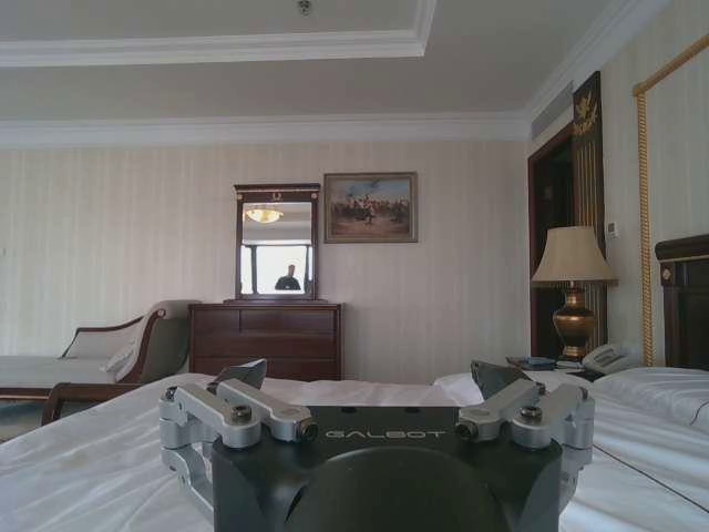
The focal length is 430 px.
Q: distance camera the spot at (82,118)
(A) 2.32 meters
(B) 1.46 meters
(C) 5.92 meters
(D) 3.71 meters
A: (D)
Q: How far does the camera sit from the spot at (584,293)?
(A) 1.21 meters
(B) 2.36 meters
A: (B)
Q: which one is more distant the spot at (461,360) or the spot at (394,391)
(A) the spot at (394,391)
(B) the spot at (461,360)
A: (B)
